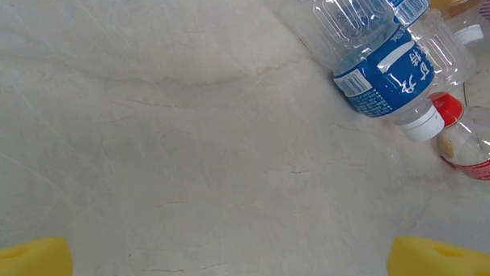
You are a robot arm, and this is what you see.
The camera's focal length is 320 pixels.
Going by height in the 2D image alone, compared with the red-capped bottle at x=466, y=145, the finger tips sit lower.
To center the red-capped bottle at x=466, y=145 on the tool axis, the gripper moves 22.0 cm to the right and 6.4 cm down.
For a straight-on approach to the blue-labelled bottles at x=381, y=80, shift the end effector 11.2 cm to the right and 0.7 cm up.
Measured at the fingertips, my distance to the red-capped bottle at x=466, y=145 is 29.6 cm.
